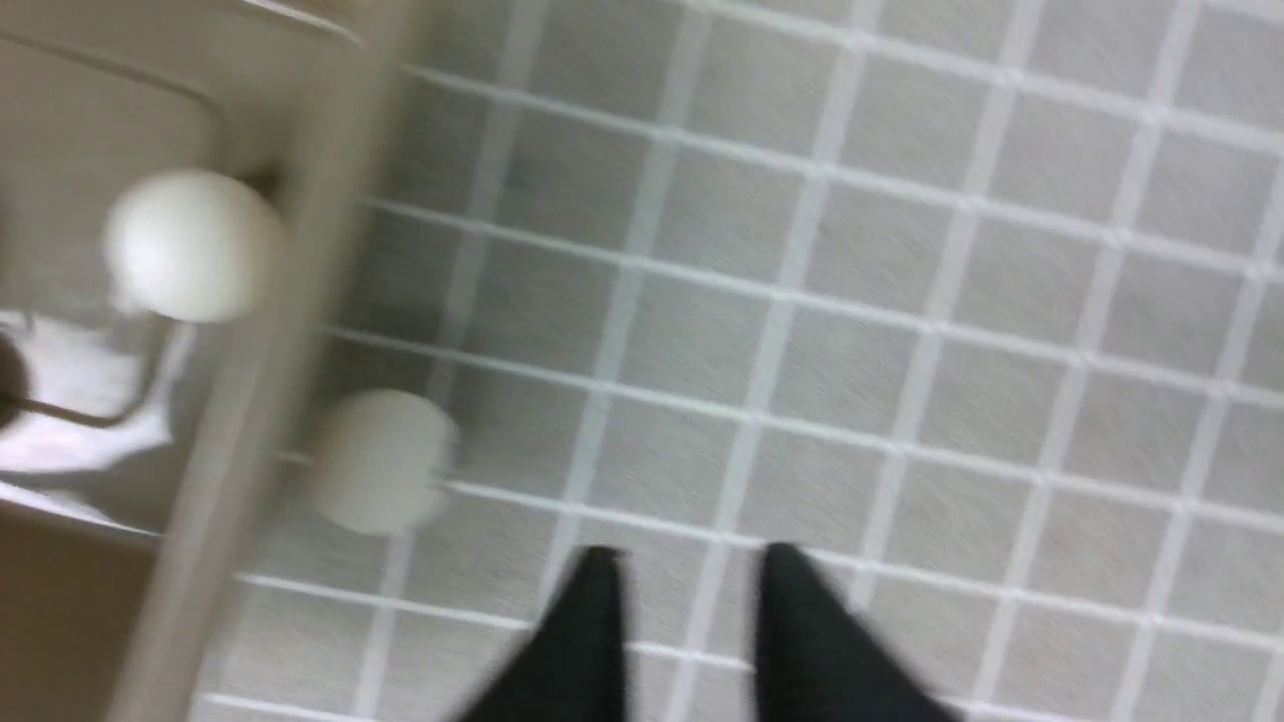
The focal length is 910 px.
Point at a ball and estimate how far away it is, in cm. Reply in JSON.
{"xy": [194, 227], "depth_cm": 22.8}
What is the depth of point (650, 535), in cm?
28.7
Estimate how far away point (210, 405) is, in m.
0.27
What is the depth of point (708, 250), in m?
0.28
